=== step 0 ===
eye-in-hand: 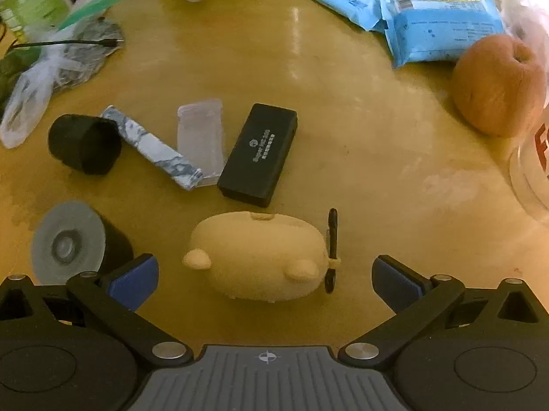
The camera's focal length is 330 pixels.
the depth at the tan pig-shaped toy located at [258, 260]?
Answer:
138 mm
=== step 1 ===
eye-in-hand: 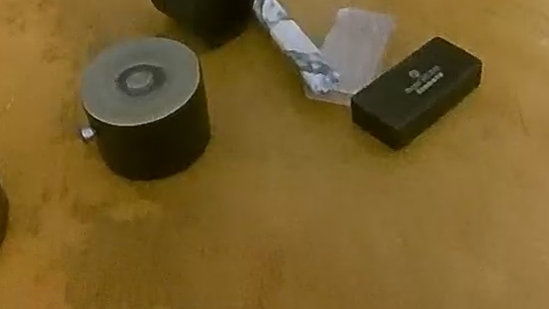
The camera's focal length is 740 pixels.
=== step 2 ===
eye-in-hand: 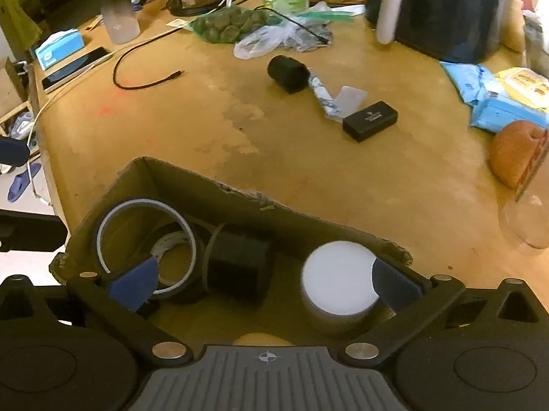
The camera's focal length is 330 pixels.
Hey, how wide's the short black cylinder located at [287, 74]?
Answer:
42 mm
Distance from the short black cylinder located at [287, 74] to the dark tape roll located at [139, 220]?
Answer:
257 mm
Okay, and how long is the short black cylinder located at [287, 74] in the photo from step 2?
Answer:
61 mm
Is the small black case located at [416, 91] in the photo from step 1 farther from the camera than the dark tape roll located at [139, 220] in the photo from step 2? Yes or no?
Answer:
yes
